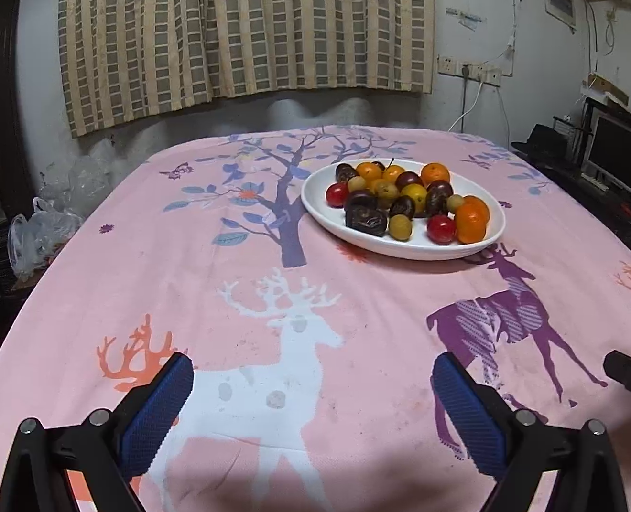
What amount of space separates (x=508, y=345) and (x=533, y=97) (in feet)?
4.873

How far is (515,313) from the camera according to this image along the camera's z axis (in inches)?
8.78

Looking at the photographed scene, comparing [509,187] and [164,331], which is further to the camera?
[509,187]

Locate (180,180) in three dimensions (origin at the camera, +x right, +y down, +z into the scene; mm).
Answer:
(-235, -134, 465)

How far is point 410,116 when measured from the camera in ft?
3.516

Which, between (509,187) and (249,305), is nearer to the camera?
(249,305)

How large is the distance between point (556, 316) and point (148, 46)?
117.7 cm

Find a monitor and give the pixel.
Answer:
[622, 156]

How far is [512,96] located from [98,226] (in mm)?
1579

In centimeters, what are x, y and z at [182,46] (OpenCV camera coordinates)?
(-40.7, -66.4, 67.8)

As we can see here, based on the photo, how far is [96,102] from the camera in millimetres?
777

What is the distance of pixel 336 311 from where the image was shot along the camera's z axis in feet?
0.774

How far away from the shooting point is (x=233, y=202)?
1.297 feet

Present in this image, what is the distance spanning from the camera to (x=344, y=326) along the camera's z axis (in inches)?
8.81

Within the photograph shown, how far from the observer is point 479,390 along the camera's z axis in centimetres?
7.5

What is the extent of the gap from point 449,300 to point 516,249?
0.149 m

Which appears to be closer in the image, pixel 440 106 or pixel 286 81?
pixel 286 81

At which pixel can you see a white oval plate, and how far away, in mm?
(340, 228), 275 mm

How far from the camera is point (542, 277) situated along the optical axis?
0.845 feet

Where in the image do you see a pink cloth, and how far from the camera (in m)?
(364,342), 0.211 m
